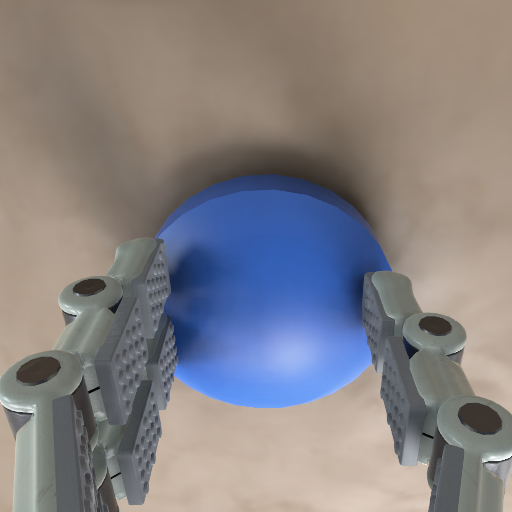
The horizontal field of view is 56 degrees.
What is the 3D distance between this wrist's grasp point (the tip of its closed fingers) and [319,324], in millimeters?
17

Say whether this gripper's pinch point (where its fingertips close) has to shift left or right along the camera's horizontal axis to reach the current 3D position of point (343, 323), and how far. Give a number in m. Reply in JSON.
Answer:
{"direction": "right", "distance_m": 0.024}

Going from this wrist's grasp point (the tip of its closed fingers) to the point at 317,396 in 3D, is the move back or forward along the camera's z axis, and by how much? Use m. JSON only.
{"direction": "forward", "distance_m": 0.021}

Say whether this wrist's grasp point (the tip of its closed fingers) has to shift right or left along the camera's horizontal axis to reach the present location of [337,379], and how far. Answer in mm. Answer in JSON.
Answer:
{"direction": "right", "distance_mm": 24}

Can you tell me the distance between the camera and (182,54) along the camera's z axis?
14.3 centimetres

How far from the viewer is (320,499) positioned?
0.770 feet

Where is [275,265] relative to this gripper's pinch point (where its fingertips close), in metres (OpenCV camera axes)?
(0.002, -0.014, -0.004)

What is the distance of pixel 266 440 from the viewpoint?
0.711 feet

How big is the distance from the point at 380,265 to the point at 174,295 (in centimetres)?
6.6

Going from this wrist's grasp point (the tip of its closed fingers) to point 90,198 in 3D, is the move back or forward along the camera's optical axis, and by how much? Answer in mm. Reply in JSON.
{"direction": "forward", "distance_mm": 20}

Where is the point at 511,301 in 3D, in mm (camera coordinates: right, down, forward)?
(96, 17, 180)

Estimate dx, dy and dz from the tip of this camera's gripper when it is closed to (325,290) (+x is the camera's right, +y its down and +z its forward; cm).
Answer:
(1.8, -0.7, -0.1)

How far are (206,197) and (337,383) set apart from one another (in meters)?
0.077

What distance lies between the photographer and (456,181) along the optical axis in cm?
15.9

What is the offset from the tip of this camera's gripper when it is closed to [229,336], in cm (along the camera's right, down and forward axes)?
(-1.1, 0.8, 0.1)

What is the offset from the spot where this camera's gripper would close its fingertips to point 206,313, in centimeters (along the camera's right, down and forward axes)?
(-1.8, 0.1, 0.1)

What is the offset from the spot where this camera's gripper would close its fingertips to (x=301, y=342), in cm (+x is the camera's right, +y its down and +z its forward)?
(1.1, 0.9, 0.2)

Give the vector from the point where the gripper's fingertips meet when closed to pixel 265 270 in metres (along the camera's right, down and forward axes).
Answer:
(0.000, -0.013, -0.004)

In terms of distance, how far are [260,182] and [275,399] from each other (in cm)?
7.3

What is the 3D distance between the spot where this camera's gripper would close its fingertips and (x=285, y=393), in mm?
34
